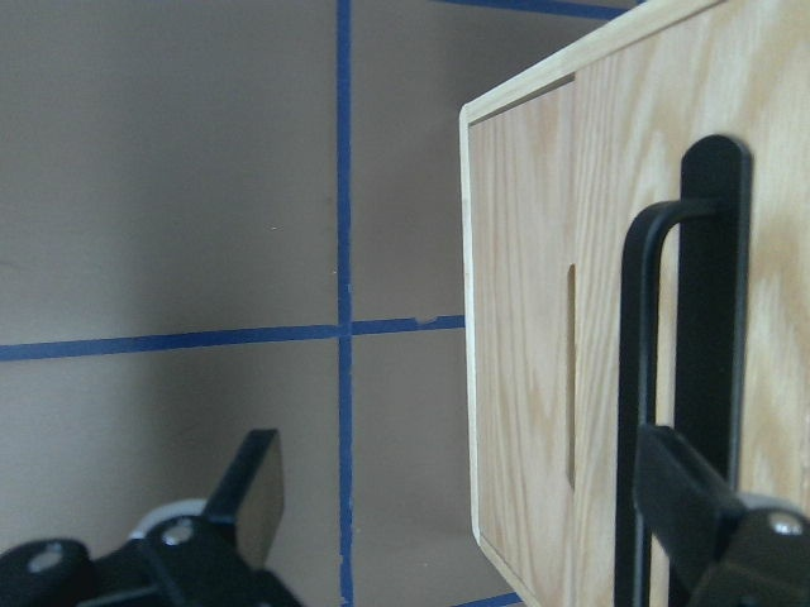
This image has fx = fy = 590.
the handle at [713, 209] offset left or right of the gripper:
right 3.5 inches
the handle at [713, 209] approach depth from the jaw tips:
2.3 inches
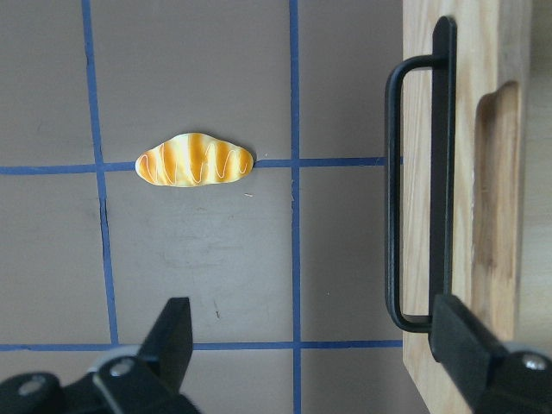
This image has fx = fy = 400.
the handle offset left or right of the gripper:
right 3.0 inches
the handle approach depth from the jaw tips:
3.6 inches
